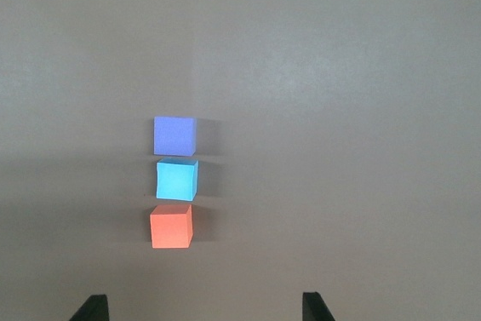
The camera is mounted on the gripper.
Point to the purple block. Return JSON.
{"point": [174, 136]}
Please report the distance between the lens and the orange block. (in centimeters) Return JSON.
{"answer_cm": 55.7}
At which pixel can you see a blue block, and how far away, in centimeters? Return JSON.
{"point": [178, 179], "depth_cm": 54.0}
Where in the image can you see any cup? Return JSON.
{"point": null}
